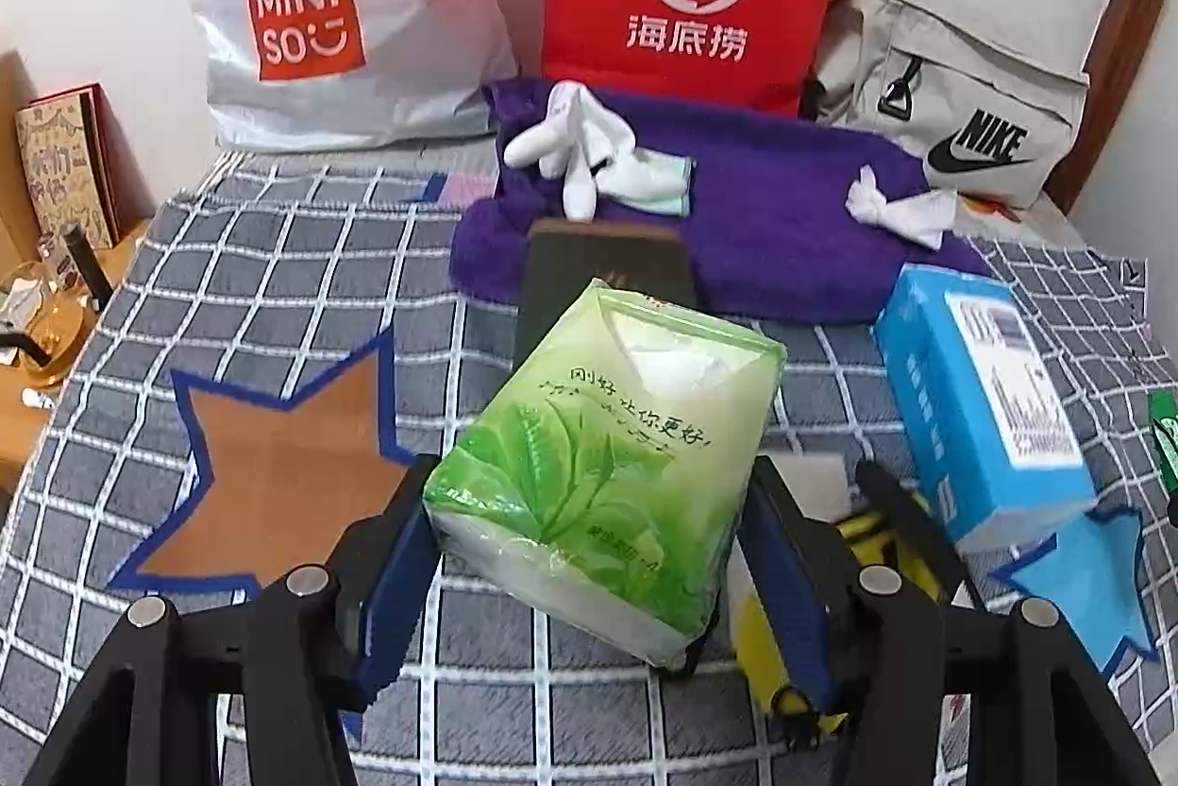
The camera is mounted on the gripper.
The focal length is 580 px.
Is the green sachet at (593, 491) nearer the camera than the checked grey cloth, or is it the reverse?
green sachet
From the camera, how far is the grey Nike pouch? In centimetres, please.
43.5
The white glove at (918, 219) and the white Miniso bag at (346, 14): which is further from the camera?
white glove
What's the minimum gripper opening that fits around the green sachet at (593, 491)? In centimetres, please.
5.1
